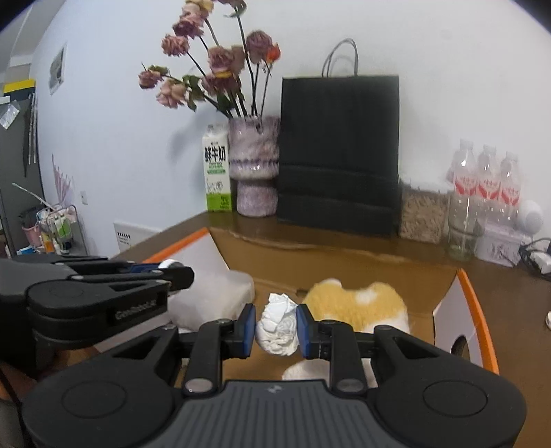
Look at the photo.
depth offset the point at (229, 125) relative to the fuzzy yellow plush toy @ (358, 304): 36.8 centimeters
depth offset the point at (287, 152) relative to the translucent plastic container @ (220, 293): 29.0 centimeters
depth offset the point at (132, 106) relative to the point at (254, 57): 42.2 centimeters
depth offset the point at (378, 105) relative to the crumpled white paper wad @ (278, 329): 30.8 centimeters
sensor-to-point at (262, 202) distance: 61.9 centimeters
line length the translucent plastic container @ (220, 293) to the crumpled white paper wad @ (278, 329): 15.0 centimeters
